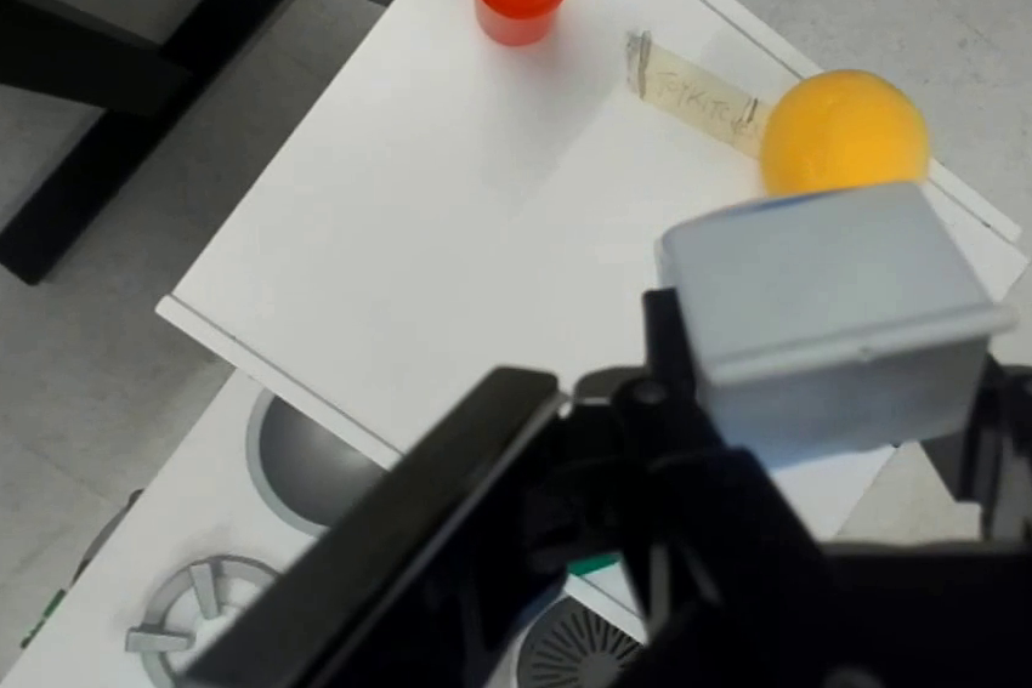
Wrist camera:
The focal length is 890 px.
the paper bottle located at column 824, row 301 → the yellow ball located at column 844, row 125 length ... 8.6 inches.
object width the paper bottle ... 1.8 inches.
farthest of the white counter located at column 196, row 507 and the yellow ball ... The white counter.
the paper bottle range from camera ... 5.4 inches.
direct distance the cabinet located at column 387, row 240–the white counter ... 19.6 inches.
